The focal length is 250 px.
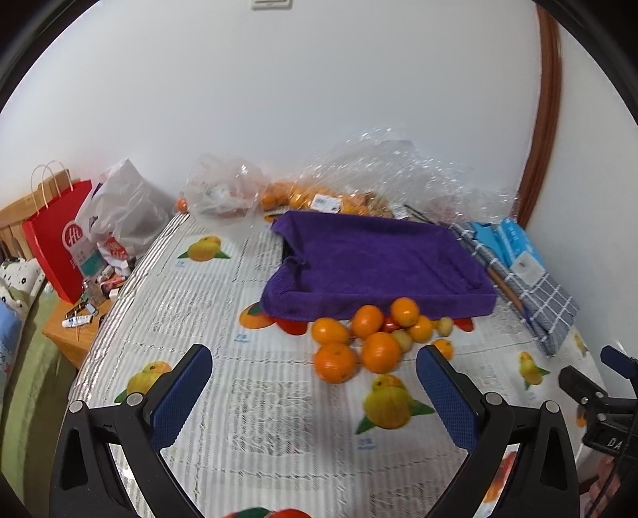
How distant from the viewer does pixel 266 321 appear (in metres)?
0.28

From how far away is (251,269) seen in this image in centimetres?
34.9

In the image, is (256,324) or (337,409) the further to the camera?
(256,324)

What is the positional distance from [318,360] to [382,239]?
11.59 inches

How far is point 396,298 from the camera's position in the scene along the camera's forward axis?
0.28 m

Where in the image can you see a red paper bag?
(56,247)

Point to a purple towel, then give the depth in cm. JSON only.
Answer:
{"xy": [379, 262], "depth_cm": 38.6}

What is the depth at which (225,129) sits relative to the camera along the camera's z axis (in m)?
0.47

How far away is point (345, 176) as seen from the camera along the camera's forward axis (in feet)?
1.67

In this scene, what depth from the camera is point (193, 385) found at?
0.08m

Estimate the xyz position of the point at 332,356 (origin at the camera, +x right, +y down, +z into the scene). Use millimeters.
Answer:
(16, 75, 223)

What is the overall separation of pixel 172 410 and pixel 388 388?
21.8cm

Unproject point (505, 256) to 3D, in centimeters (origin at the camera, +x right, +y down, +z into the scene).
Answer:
(40.8, -4.3, 40.7)

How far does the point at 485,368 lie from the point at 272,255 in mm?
353

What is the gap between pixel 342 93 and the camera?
0.43m

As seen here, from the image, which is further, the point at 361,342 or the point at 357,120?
the point at 357,120

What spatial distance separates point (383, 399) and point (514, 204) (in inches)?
30.74

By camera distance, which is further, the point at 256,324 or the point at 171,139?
the point at 171,139

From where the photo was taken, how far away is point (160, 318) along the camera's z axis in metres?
0.26
